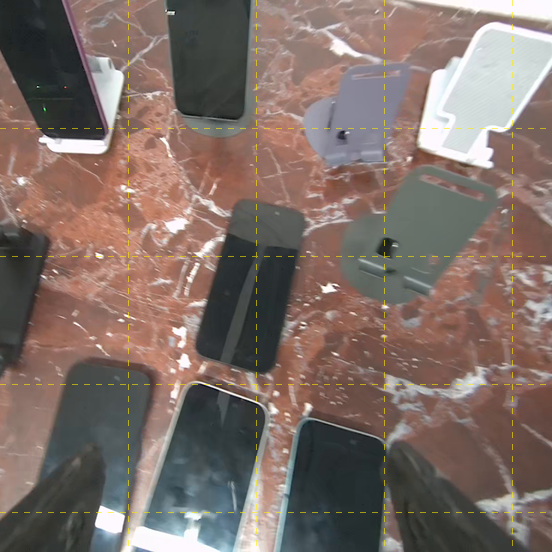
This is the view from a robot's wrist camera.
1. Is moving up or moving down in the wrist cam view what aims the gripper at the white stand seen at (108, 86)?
Up, as the camera sees it.
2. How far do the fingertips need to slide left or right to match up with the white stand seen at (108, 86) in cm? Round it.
15 cm to the left, more or less.
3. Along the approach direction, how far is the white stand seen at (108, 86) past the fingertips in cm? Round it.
Approx. 35 cm.
